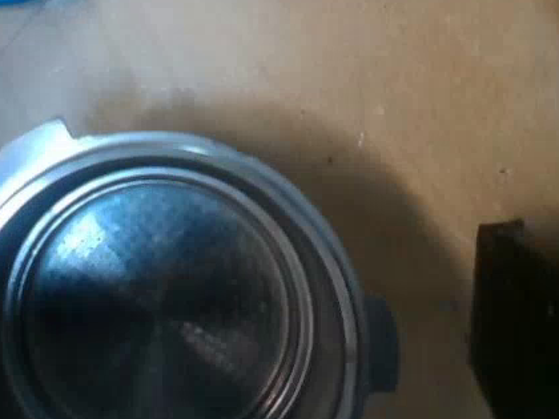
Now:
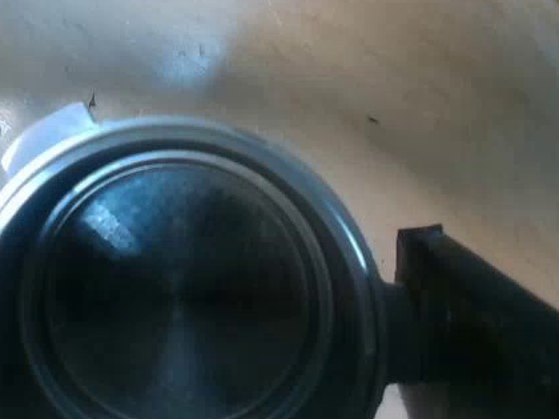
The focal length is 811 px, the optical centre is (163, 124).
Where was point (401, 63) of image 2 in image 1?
out of view
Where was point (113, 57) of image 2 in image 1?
hidden
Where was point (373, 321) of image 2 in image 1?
on the gripper
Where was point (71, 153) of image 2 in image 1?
moved
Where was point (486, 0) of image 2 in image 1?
out of view
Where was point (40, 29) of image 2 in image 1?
out of view
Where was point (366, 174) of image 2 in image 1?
out of view
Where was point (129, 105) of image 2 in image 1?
out of view
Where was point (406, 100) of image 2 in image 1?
out of view
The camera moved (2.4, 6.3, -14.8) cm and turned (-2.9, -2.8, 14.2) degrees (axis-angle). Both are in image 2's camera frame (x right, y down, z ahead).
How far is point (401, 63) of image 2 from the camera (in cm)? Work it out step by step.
In image 1: out of view, so can't triangulate
Depth by eye ≈ 28.9 cm
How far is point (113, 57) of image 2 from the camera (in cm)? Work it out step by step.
In image 1: hidden, so can't triangulate
Depth by eye ≈ 30.4 cm
